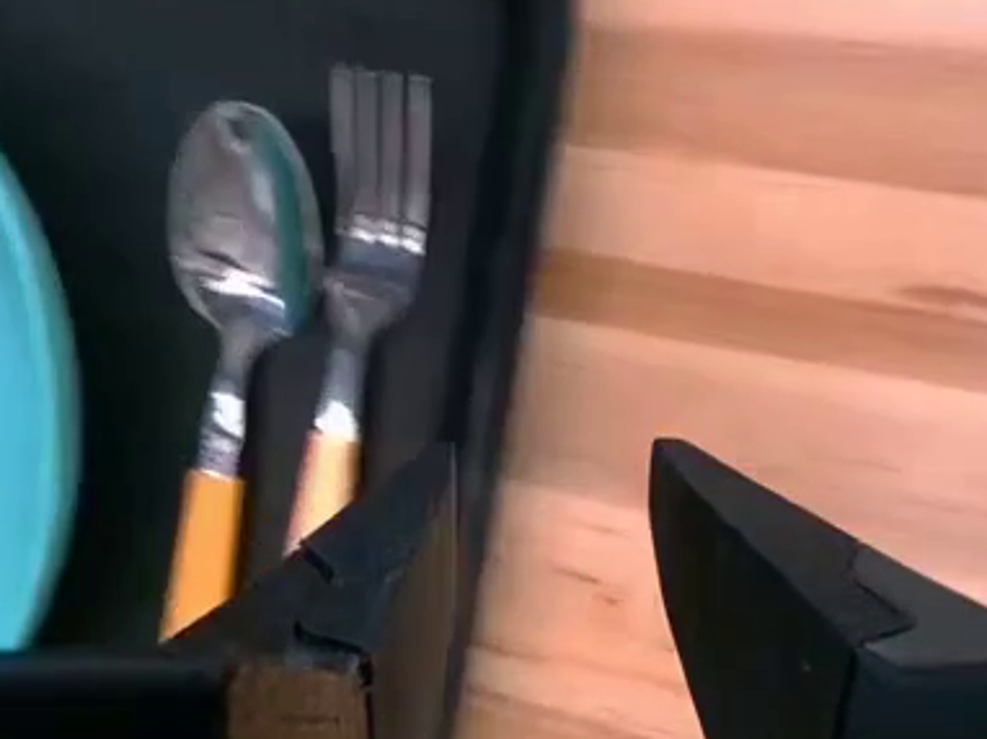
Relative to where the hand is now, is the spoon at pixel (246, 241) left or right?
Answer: Should be left.
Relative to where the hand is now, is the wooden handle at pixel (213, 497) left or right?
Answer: Should be left.
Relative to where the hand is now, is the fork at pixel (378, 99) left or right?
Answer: Should be left.
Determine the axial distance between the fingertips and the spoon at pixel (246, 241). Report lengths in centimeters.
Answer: Close to 12.1 centimeters.
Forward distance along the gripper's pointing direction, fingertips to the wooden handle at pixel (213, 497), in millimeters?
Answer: About 104 millimeters.
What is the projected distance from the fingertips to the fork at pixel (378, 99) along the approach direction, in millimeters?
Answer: Roughly 132 millimeters.
